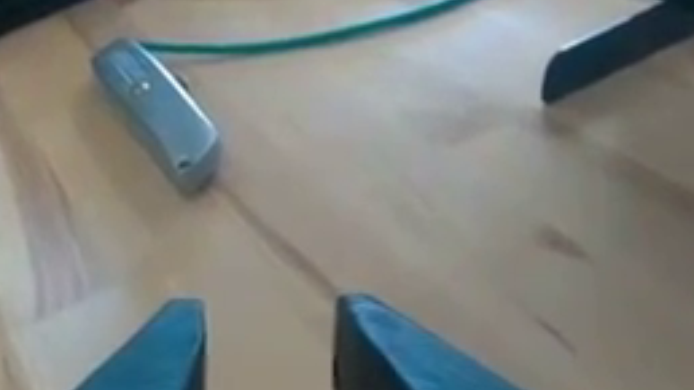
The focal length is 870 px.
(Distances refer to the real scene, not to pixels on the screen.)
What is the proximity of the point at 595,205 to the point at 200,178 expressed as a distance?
0.489ft

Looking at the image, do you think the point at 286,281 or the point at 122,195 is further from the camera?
the point at 122,195

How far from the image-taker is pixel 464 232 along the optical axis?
1.011 ft

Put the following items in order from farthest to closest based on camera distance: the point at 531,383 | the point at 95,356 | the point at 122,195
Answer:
the point at 122,195 > the point at 95,356 > the point at 531,383

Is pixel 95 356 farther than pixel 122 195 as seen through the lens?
No

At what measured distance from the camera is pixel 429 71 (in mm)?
399

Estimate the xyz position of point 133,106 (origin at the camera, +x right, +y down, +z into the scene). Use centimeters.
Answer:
(-9.8, -4.1, 39.1)

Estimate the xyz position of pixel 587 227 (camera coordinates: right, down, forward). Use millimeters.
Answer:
(77, 10, 301)

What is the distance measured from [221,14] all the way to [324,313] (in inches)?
9.89

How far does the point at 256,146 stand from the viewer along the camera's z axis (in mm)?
373

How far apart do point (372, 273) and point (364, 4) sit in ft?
0.68

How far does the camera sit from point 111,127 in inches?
16.09

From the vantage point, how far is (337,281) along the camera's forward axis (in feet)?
0.98

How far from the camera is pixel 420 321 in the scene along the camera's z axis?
0.28m

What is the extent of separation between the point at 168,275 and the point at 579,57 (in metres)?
0.18

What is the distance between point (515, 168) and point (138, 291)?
14.4cm

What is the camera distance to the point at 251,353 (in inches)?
10.90

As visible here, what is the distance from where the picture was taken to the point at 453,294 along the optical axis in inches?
11.22

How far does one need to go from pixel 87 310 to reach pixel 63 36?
0.25 metres

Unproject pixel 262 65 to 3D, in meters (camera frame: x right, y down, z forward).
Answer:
(-0.043, -0.064, 0.429)

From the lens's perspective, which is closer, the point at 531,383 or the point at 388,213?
the point at 531,383

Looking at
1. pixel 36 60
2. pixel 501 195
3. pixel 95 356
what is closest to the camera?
pixel 95 356

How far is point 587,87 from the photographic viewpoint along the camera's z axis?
1.206 feet
